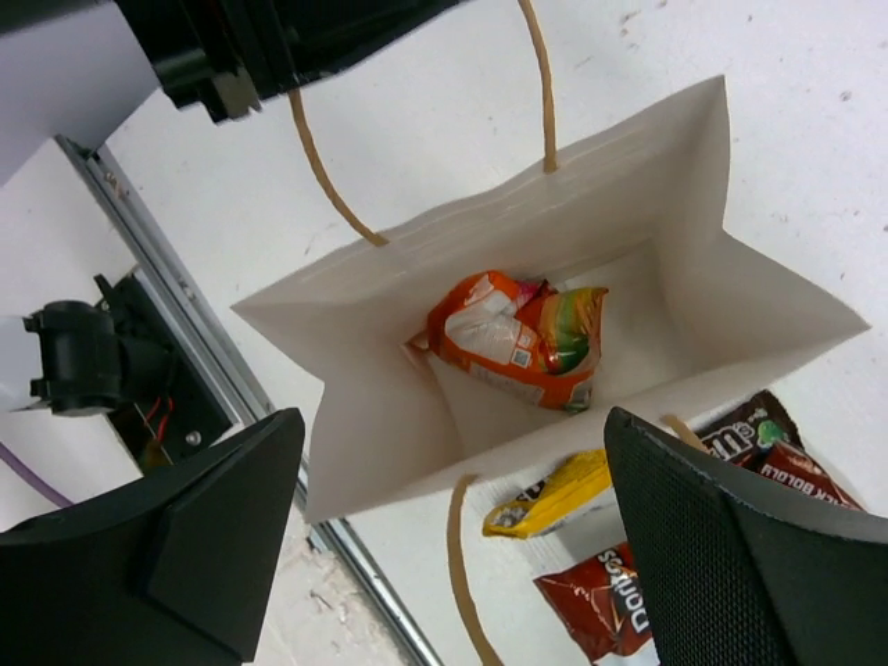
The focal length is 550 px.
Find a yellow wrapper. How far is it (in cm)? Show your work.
Location: (577, 489)
Edge pixels: (540, 484), (559, 527)
Apparent size = sqrt((559 - 540)^2 + (527 - 484)^2) = 47 px
Physical size: about 3.5 cm
Distance from the camera = focal length * physical size / apparent size = 550 * 3.5 / 47 = 41.0 cm
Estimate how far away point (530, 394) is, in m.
0.424
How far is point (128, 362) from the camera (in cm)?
47.9
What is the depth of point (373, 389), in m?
0.315
